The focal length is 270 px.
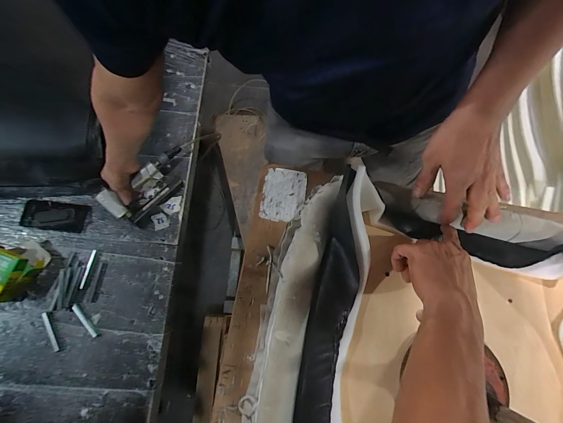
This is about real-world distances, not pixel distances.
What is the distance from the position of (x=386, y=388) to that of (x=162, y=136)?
0.82 meters

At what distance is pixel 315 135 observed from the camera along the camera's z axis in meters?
0.58

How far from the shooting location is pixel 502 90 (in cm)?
31.7

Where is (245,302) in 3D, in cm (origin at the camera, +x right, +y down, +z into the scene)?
(-5.9, 14.7, 44.2)

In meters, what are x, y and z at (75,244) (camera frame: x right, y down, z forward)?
(-0.548, 0.088, 0.727)

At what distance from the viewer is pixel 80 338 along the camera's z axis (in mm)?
673

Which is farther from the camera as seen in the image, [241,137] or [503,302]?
[241,137]

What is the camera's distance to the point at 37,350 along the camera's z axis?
0.64 metres

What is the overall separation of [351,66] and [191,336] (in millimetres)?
1447

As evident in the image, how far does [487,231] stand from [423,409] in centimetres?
34.5

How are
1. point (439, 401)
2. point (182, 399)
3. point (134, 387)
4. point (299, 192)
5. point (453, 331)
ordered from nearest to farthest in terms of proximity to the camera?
point (439, 401) < point (453, 331) < point (299, 192) < point (134, 387) < point (182, 399)

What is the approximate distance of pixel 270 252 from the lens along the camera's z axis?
0.46m

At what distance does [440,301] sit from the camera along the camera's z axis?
29.6 centimetres

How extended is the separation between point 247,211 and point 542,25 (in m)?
1.10

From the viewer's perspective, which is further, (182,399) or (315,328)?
(182,399)

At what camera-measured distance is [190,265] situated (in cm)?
139.5

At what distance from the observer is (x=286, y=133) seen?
59.5 centimetres

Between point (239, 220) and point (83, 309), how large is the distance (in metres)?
0.68

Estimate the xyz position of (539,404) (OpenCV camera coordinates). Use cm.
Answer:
(35.7, 26.6, 37.8)

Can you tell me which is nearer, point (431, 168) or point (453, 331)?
point (453, 331)

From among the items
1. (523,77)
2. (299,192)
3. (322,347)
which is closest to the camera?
(523,77)

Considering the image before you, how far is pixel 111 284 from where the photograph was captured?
718 mm

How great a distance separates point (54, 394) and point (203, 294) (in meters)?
0.72
